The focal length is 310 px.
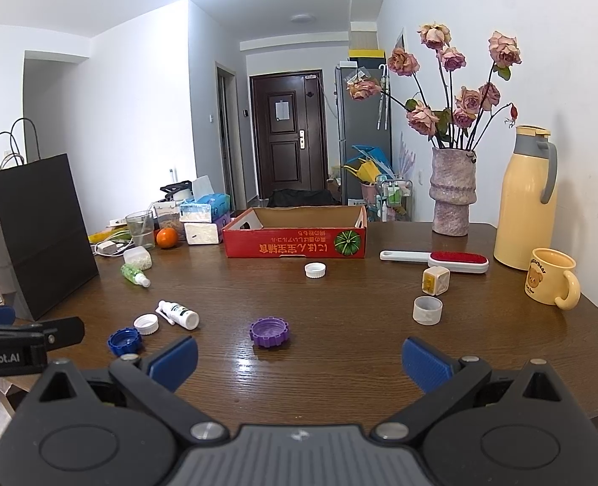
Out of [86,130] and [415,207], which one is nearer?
[415,207]

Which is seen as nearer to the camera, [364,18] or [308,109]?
[364,18]

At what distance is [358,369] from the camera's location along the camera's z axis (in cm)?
35.4

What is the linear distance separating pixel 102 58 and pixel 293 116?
3.06m

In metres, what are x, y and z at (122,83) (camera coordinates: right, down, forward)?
(-1.921, -1.776, 2.721)

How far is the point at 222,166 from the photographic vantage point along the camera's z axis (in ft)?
12.34

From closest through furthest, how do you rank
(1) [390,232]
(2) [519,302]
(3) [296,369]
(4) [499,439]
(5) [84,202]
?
(4) [499,439] < (3) [296,369] < (2) [519,302] < (1) [390,232] < (5) [84,202]

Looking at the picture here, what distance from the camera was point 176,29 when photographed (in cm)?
250.5

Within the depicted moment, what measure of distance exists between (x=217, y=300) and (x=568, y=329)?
0.61 meters

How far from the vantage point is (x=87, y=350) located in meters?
0.40

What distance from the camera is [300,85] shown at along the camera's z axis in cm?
461.9

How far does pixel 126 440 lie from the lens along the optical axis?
4.5 centimetres

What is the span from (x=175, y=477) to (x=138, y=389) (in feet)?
0.11

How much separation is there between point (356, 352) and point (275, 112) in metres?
4.99

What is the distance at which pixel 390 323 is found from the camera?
0.44 metres

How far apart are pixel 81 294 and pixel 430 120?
876 millimetres

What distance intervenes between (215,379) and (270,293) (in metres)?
0.23

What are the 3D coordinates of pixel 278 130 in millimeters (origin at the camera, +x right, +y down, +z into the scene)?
(-327, -1838, 4889)

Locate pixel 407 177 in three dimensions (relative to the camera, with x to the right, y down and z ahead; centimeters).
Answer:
(90.4, -55.8, 249.5)

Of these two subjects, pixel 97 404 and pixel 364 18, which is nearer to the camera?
pixel 97 404

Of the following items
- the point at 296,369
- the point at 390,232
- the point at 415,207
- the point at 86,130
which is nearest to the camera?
the point at 296,369

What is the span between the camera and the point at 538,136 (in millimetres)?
485

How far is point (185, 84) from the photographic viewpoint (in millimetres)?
2704
